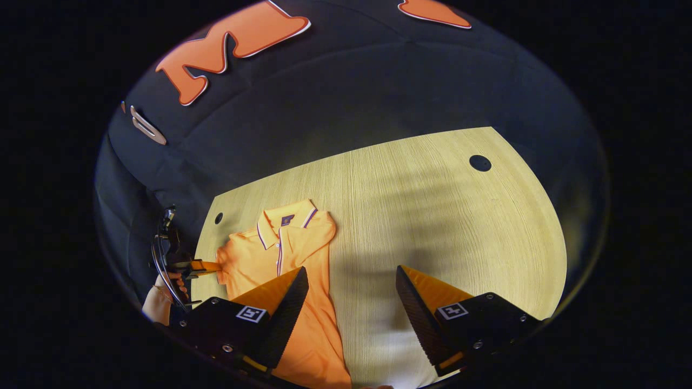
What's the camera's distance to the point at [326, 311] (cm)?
The depth is 24.0 centimeters.
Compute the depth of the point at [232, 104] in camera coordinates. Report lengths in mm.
265 millimeters from the camera.
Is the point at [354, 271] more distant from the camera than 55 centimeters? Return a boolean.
False
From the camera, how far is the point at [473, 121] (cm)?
About 34.0 centimeters.
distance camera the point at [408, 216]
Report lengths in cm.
30.4 centimeters from the camera.
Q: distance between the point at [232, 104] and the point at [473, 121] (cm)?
60.7 centimeters
